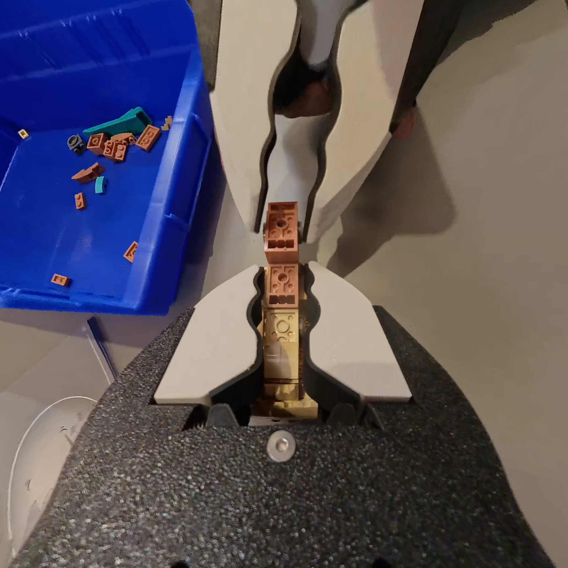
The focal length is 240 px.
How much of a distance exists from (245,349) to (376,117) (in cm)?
10.0

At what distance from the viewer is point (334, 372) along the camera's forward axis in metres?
0.069

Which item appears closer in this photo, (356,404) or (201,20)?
(356,404)

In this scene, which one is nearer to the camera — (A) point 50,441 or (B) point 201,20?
(B) point 201,20

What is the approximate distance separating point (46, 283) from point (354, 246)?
0.926 ft

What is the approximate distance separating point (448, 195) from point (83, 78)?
0.322m

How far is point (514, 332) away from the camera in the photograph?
0.137 metres

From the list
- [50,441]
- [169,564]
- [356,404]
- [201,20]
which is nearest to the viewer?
[169,564]

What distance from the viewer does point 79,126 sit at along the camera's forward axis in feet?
0.873

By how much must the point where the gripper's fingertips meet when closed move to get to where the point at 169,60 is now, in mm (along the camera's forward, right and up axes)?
(45, -90, 167)

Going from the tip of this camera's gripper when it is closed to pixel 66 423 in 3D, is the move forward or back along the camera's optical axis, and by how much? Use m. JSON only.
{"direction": "forward", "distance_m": 0.042}

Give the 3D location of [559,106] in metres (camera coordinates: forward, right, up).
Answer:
(0.159, 0.184, 0.119)

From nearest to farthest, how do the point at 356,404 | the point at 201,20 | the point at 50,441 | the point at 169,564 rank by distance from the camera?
the point at 169,564, the point at 356,404, the point at 201,20, the point at 50,441

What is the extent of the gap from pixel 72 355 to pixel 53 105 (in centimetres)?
25.5

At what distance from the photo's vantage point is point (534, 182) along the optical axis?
5.99 inches

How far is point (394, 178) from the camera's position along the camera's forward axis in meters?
0.174

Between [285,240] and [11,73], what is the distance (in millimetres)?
323

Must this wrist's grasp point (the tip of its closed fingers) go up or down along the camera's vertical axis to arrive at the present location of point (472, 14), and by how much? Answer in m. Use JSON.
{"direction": "up", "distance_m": 0.204}

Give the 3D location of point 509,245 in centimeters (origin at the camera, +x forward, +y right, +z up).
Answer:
(14.7, 13.9, 2.4)

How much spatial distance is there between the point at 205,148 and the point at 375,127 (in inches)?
5.40

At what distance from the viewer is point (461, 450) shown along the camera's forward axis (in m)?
0.052

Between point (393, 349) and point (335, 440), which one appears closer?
point (335, 440)

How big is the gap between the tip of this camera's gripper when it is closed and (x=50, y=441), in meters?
0.228

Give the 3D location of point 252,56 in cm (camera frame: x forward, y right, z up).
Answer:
(8.7, -1.1, 8.3)

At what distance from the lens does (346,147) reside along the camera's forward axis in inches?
3.79

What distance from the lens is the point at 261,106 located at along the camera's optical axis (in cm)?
9.3

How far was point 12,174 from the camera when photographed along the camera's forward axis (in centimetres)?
27.5
